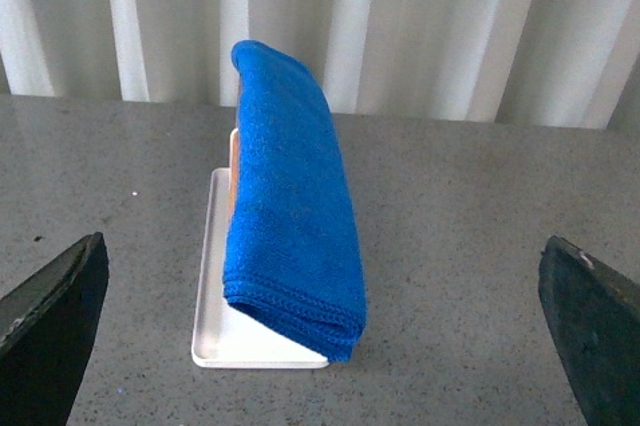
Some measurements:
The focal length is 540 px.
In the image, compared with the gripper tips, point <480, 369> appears lower.
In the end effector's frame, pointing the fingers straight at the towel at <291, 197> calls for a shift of 1 cm right and 14 cm down.
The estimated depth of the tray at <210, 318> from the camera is 43 cm.
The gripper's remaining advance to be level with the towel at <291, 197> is 21 cm.
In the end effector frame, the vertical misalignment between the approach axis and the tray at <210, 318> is 27 cm down.
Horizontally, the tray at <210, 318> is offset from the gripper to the left.
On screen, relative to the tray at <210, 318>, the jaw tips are higher.
